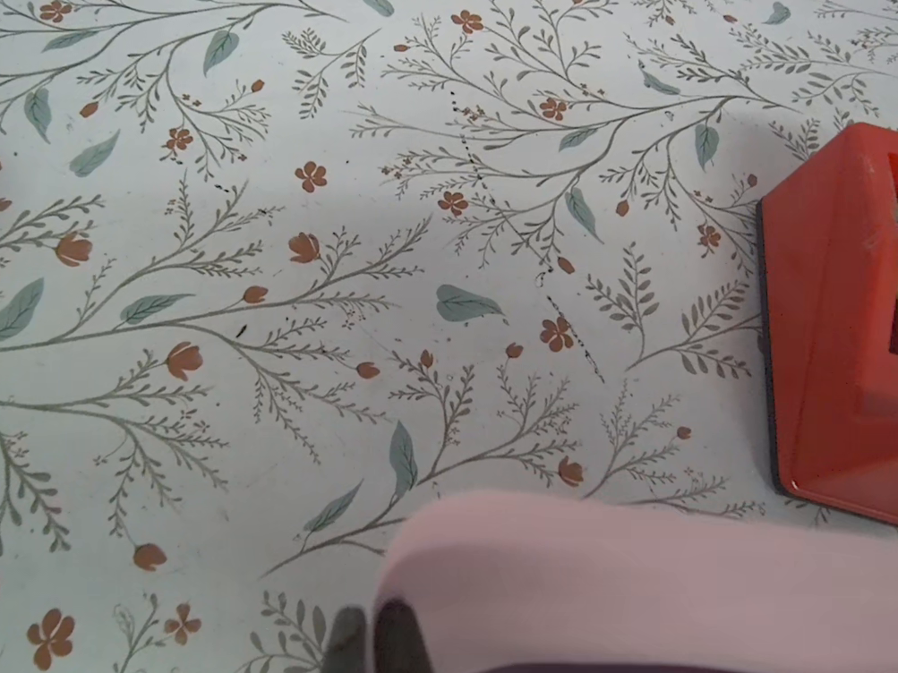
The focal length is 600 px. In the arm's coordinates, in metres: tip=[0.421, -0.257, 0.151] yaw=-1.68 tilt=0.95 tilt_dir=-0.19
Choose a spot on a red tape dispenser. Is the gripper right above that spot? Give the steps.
Red tape dispenser: at (875, 225)
Where the gripper would land: (348, 630)
Gap right in the picture ≈ 0.212 m
Gap up in the picture ≈ 0.139 m
Picture right, in the arm's axes = (cos(yaw), sin(yaw)) = (cos(-1.68), sin(-1.68)) = (-0.109, -0.994)
Picture up, in the arm's axes = (-sin(yaw), cos(yaw)) = (0.994, -0.109)
Move = gap right × picture right + gap up × picture up = 0.212 × (-0.109, -0.994) + 0.139 × (0.994, -0.109) = (0.115, -0.226) m
Target = tip + move = (0.421, -0.257) + (0.115, -0.226) = (0.536, -0.483) m
Length of the move = √(0.115² + (-0.226)²) = 0.254 m
Lined up (within 0.02 m)? 0.254 ≥ 0.02, so no
